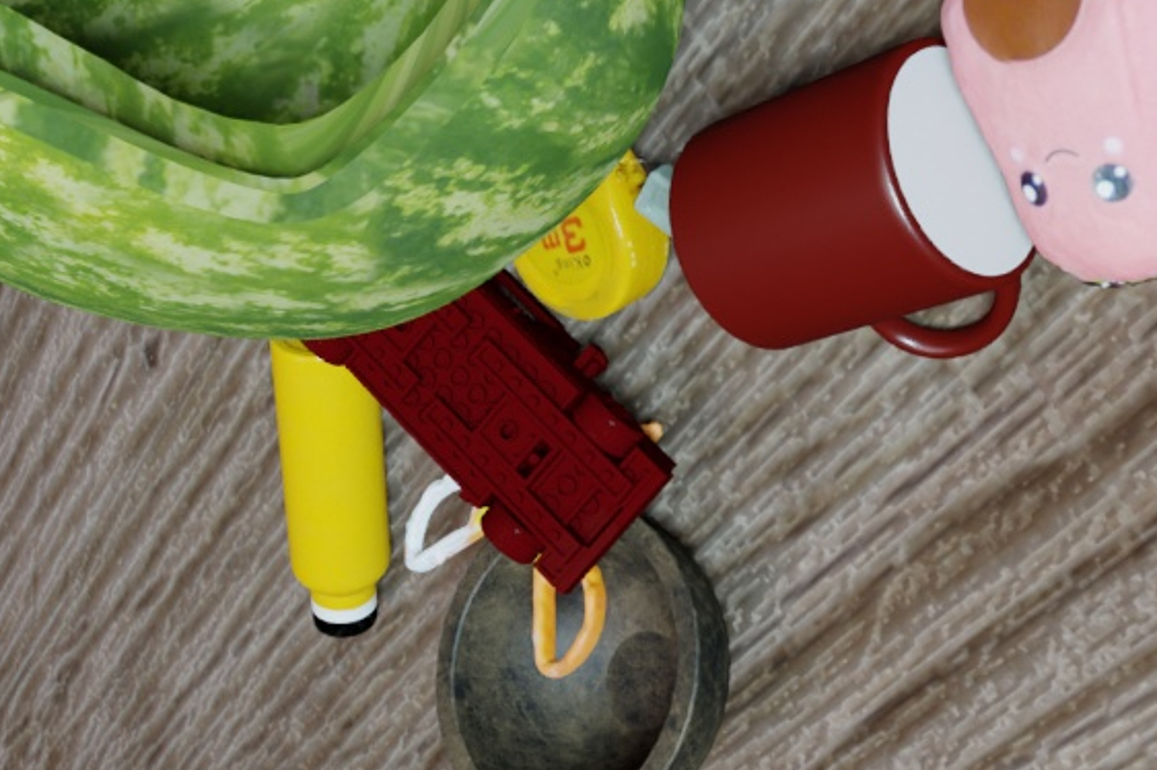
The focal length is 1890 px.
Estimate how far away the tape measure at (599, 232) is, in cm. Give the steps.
Endpoints: (528, 289), (646, 174)
True size ≈ 5.7 cm
Size in the image = √((646 - 528)² + (289 - 174)²) = 165 px
Depth = focal length · true size / size in the image = 1890 · 5.7 / 165 = 65.3 cm
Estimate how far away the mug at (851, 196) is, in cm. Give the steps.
Endpoints: (696, 298), (998, 168)
True size ≈ 9.7 cm
Size in the image = √((998 - 696)² + (298 - 168)²) = 329 px
Depth = focal length · true size / size in the image = 1890 · 9.7 / 329 = 55.7 cm
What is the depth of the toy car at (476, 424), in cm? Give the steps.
Endpoints: (329, 338), (567, 591)
True size ≈ 12.5 cm
Size in the image = √((567 - 329)² + (591 - 338)²) = 347 px
Depth = focal length · true size / size in the image = 1890 · 12.5 / 347 = 68.1 cm
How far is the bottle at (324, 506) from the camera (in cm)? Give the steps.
Endpoints: (309, 350), (337, 635)
True size ≈ 12.1 cm
Size in the image = √((337 - 309)² + (635 - 350)²) = 286 px
Depth = focal length · true size / size in the image = 1890 · 12.1 / 286 = 80.0 cm
